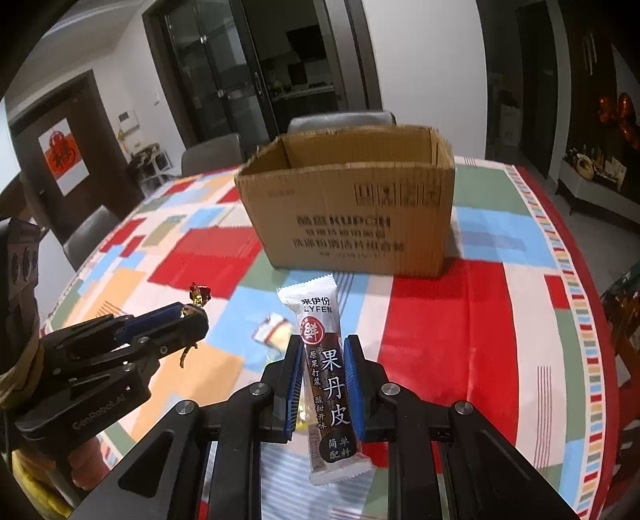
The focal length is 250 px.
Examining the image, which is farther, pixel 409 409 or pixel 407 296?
pixel 407 296

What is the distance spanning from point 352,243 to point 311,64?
12.709ft

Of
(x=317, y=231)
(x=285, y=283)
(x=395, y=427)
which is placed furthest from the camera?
(x=285, y=283)

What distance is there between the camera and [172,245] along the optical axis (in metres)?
0.49

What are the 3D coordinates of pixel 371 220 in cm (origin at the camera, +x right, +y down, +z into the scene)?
(4.8, -5.7, 24.6)

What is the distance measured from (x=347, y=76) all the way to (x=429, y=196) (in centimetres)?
149.1

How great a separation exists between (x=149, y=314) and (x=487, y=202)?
522 mm

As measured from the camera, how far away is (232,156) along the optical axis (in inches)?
31.70

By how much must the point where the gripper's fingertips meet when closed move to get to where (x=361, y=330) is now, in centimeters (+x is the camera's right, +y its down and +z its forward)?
(4.0, 2.3, 13.5)

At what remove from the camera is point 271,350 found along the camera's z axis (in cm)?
26.8

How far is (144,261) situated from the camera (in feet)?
1.58

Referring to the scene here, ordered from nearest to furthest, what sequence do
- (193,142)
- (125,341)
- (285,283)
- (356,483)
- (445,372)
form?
(125,341) → (356,483) → (445,372) → (285,283) → (193,142)

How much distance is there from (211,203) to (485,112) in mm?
1373

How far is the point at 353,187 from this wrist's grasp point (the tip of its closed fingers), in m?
0.15

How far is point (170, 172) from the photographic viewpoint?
1.73 meters

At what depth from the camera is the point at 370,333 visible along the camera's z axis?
0.26 meters

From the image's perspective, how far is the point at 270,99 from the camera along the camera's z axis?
1322 millimetres

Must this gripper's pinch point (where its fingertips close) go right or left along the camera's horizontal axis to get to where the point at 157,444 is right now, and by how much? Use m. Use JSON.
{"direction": "left", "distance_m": 0.050}

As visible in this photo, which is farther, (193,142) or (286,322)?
(193,142)

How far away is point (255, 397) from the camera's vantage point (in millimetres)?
73

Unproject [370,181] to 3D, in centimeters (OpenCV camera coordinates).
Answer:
(4.3, -8.6, 21.1)

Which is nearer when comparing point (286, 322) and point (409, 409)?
point (409, 409)

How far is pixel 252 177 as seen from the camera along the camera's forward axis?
241 millimetres

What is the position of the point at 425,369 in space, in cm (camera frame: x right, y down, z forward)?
(10.1, 9.3, 21.8)

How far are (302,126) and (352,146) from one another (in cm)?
50.2

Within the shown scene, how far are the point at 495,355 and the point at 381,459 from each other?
156 mm

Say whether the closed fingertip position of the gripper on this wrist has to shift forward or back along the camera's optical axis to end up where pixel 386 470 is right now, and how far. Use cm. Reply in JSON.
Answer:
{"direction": "forward", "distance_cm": 3.0}
